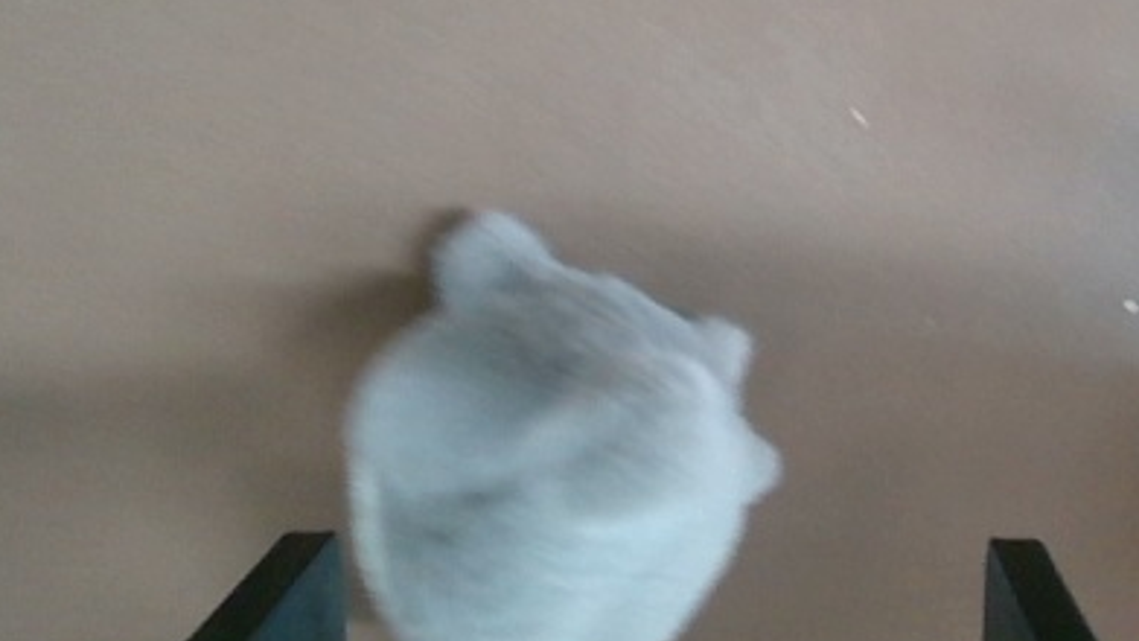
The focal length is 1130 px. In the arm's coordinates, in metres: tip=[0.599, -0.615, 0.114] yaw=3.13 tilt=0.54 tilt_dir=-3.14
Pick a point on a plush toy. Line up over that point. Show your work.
Plush toy: at (560, 464)
Spot straight below the gripper: (566, 523)
Gap right in the image ≈ 0.001 m
Gap up in the image ≈ 0.010 m
Image right, in the arm's axes = (cos(yaw), sin(yaw)) = (cos(3.13), sin(3.13)) = (-1.000, 0.012)
Image up, in the arm's axes = (-sin(yaw), cos(yaw)) = (-0.012, -1.000)
Move = gap right × image right + gap up × image up = 0.001 × (-1.000, 0.012) + 0.010 × (-0.012, -1.000) = (-0.001, -0.010) m
Goal = tip + move = (0.599, -0.615) + (-0.001, -0.010) = (0.598, -0.625) m
Length of the move = √((-0.001)² + (-0.010)²) = 0.010 m
Lined up already (within 0.02 m)? 0.010 < 0.02, so yes
